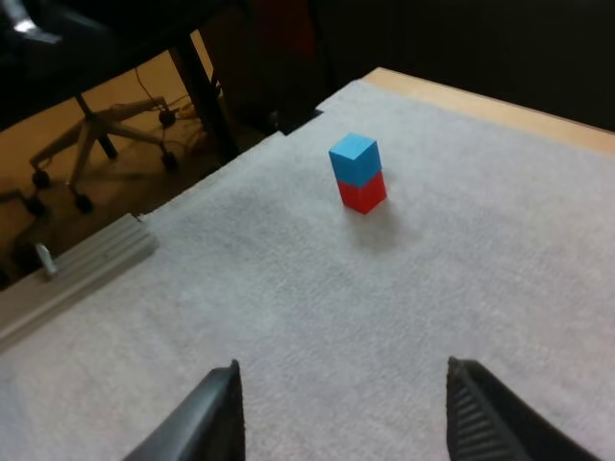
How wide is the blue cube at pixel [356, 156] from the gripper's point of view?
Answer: 5.2 cm.
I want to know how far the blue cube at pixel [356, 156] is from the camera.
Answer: 62.4 cm.
